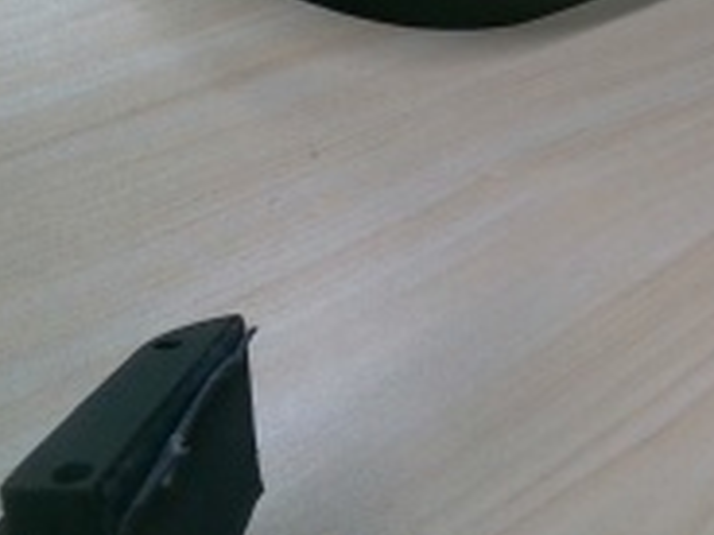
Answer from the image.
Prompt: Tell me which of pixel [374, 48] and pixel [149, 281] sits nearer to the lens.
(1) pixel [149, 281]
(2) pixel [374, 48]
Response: (1)

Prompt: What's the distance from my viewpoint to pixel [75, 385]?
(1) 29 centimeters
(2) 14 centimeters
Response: (2)

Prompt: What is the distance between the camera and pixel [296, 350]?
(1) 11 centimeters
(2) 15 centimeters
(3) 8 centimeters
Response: (2)

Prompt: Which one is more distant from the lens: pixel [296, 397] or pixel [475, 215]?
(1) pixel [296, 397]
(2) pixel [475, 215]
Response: (2)

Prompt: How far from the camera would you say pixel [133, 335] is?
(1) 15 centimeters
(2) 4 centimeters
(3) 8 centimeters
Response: (1)

